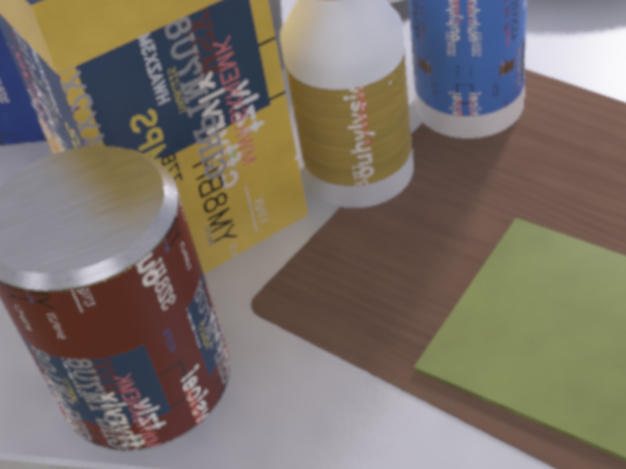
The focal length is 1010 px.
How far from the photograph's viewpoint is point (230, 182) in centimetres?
47.0

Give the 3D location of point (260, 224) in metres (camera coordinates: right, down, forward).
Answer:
(-0.026, -0.005, 0.498)

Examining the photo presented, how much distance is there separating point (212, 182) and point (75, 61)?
0.313ft

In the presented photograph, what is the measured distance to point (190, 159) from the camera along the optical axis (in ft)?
1.472

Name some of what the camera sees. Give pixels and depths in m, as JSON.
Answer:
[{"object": "box", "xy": [153, 42], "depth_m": 0.404}, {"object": "tile", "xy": [572, 337], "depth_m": 0.434}]

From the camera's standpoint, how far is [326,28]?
1.468 feet

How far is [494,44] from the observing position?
0.498 m

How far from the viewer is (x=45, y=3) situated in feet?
1.213

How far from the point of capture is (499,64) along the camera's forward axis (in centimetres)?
50.8

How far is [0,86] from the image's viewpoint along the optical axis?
0.555 m

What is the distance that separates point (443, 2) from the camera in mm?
483

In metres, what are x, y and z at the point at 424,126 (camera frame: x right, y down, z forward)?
(0.061, -0.059, 0.551)
